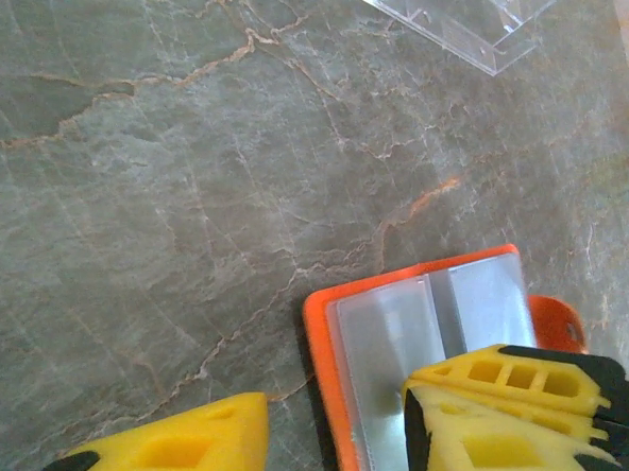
Is the orange card holder at x=391, y=329 positioned to the left or right of the gripper in this frame?
Options: left | right
Answer: right
Compute the depth of the orange card holder at x=391, y=329 in camera coordinates.
Options: 16.2 cm | 33.7 cm | 7.8 cm
Answer: 16.2 cm
